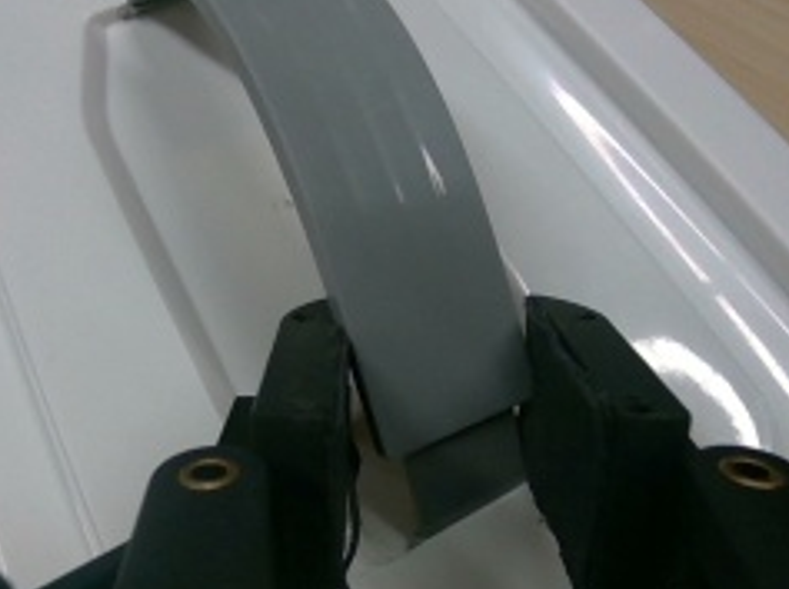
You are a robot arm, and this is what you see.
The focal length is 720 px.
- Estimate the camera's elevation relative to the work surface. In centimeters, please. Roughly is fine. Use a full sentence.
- The lens's height over the work surface is 24 centimeters.
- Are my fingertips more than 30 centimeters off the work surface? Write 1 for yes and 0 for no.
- 0
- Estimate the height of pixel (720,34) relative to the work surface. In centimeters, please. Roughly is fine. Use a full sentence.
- Relative to the work surface, the height of pixel (720,34) is 0 centimeters.
